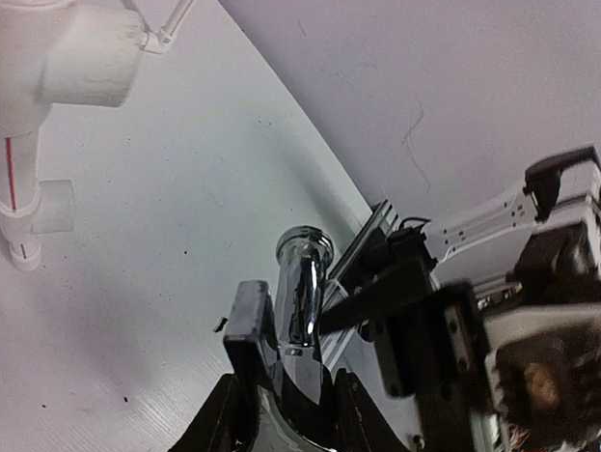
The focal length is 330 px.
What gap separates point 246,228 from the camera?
493mm

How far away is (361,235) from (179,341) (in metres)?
0.436

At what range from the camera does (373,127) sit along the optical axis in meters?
0.694

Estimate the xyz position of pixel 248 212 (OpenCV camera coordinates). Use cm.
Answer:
(-8.1, -2.0, 50.6)

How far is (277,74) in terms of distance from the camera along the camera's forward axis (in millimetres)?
738

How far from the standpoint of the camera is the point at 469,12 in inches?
18.67

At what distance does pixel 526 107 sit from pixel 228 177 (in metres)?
0.575

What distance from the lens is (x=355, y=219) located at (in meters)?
0.703

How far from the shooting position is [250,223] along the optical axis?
503 mm

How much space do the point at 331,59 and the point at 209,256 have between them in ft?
1.659

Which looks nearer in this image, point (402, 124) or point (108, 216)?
point (108, 216)

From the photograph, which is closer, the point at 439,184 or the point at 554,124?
the point at 554,124

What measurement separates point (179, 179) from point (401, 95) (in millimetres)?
475

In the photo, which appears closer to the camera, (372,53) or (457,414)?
(457,414)

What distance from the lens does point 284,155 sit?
2.026ft

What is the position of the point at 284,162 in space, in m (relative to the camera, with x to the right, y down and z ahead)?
(-0.031, -0.118, 0.609)

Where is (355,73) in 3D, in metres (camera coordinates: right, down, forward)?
(0.120, -0.327, 0.652)

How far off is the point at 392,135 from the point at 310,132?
18.2 centimetres

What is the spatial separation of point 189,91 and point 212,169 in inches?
6.16

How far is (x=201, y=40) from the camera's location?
0.576m

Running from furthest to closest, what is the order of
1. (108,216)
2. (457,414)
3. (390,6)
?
(390,6) > (108,216) > (457,414)

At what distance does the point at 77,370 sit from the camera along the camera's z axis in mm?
266

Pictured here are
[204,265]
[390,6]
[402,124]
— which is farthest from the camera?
[402,124]
